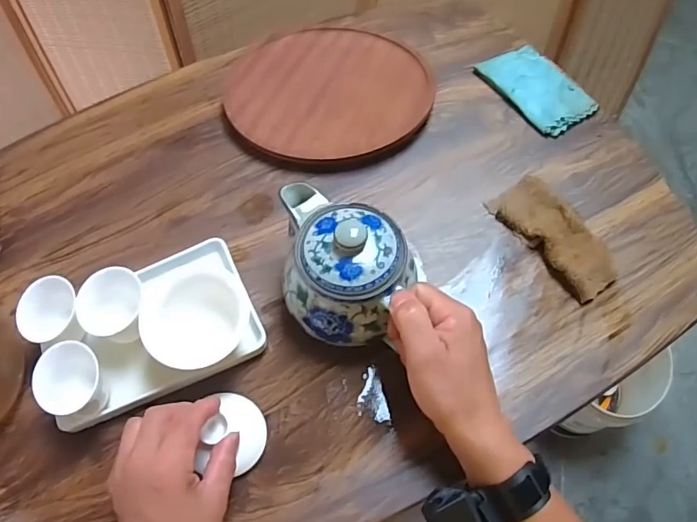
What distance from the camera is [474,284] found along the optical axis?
0.47 metres

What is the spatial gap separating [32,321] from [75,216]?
0.555ft

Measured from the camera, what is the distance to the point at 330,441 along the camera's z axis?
0.40m

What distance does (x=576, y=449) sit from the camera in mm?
1111

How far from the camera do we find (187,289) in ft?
1.34

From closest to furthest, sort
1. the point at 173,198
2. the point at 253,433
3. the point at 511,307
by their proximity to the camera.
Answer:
the point at 253,433 < the point at 511,307 < the point at 173,198

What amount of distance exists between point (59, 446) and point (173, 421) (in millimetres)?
155

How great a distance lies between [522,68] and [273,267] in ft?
1.36

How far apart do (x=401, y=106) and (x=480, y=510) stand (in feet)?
1.37

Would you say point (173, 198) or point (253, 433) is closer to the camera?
point (253, 433)

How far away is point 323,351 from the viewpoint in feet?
1.43

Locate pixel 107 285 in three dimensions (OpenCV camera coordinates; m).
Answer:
(-0.206, 0.020, 0.406)

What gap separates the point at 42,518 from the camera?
13.96 inches

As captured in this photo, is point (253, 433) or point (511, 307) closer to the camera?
point (253, 433)

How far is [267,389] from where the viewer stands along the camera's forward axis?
1.388ft

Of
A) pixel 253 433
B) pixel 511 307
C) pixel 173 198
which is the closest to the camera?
pixel 253 433

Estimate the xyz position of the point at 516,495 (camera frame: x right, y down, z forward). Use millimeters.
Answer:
(119, 162, 318)

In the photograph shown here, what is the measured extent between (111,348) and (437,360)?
293 mm

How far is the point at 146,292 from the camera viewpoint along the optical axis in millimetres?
403

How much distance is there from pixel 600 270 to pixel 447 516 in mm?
287

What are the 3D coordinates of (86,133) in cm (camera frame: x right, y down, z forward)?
(-33.2, -16.6, 58.2)

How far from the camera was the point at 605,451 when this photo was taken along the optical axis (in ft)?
3.54
